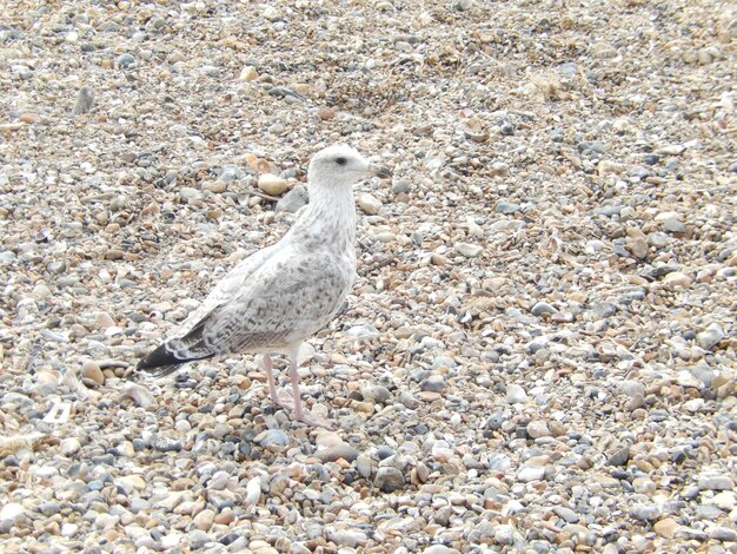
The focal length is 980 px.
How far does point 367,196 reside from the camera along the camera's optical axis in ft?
26.2

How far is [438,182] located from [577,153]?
132cm

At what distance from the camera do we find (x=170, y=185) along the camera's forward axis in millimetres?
7945

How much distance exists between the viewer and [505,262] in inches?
284

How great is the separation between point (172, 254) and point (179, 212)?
54cm

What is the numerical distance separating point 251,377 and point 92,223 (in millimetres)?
2128

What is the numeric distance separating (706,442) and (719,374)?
2.27 ft

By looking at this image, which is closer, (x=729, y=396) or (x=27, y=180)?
(x=729, y=396)

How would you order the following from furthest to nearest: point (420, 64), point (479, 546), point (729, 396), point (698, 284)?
point (420, 64)
point (698, 284)
point (729, 396)
point (479, 546)

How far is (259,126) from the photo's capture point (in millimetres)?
8867

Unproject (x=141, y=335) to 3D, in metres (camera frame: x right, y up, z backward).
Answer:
(-1.46, -0.37, -6.30)

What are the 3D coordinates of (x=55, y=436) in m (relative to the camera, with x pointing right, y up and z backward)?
(-1.68, -0.86, -5.28)

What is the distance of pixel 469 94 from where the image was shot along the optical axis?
369 inches

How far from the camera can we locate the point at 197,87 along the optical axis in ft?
30.9

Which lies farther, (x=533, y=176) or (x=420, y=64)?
(x=420, y=64)

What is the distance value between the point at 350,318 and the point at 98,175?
2.65 meters

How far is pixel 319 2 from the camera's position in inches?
428

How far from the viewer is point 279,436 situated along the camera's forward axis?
217 inches

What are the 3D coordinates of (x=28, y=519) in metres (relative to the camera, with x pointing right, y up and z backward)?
(-1.62, -1.15, -4.68)

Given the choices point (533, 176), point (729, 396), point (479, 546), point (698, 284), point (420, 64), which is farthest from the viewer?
point (420, 64)

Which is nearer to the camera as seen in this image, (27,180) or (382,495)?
(382,495)

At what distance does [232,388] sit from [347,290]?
0.94 m

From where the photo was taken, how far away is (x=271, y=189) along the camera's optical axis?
26.2 feet
